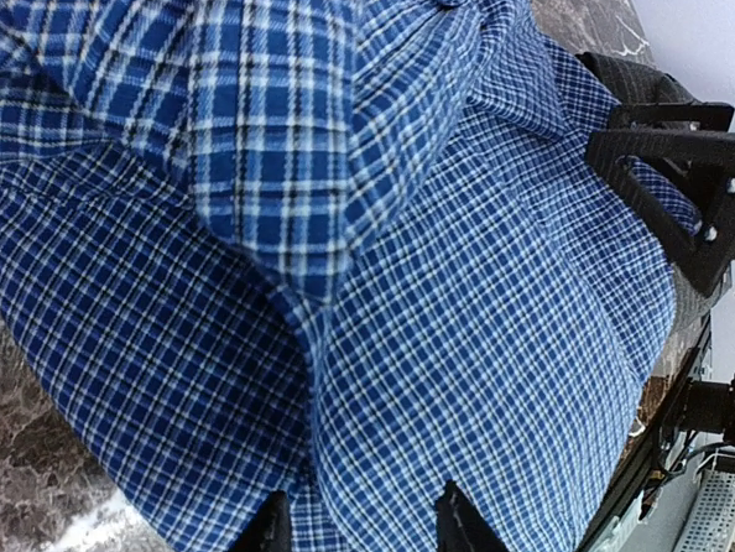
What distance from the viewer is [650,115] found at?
0.193 metres

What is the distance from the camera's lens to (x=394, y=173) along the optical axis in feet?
0.286

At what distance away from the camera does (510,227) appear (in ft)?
0.522

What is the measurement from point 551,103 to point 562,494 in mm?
191

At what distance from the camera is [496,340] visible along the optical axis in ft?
0.497

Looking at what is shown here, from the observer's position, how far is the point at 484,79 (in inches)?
6.71

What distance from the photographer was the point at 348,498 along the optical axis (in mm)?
120

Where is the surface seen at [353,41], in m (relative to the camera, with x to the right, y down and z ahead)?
(-0.002, -0.040, 0.065)

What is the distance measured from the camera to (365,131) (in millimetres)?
79

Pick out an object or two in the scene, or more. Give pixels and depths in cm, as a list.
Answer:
- check cloth [379, 357]: 12.9 cm

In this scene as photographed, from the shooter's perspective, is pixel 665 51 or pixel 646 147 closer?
pixel 646 147

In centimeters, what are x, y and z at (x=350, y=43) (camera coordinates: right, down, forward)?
(-0.3, -3.9, 6.4)

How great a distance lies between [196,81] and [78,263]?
8.0 cm

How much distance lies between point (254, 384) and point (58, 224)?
0.076 meters

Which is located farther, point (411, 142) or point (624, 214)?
point (624, 214)

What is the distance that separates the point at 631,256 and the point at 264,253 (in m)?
0.213

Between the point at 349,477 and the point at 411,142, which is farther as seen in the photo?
the point at 349,477

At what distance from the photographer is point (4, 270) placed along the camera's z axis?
9.0cm
